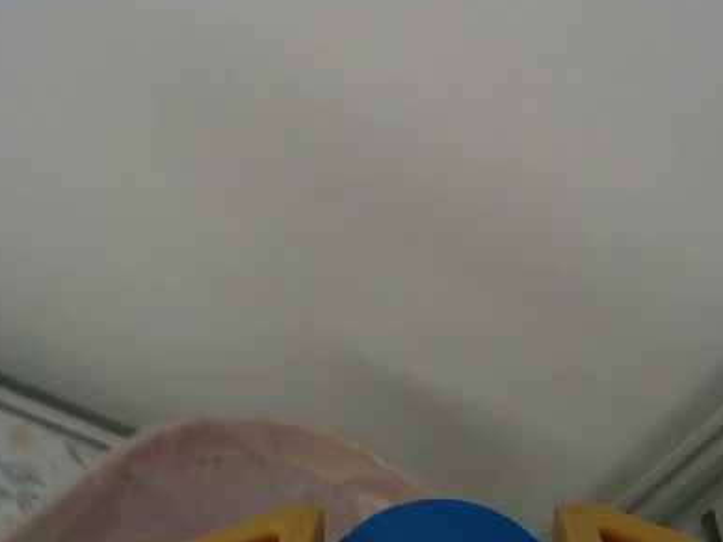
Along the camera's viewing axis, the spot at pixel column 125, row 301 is 0.562 m out.
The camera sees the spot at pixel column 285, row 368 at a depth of 0.573 m.
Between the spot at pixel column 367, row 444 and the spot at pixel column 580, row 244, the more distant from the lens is the spot at pixel column 367, row 444.
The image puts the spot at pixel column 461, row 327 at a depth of 0.521 m.
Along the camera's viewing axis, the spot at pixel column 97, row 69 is 0.457 m out.
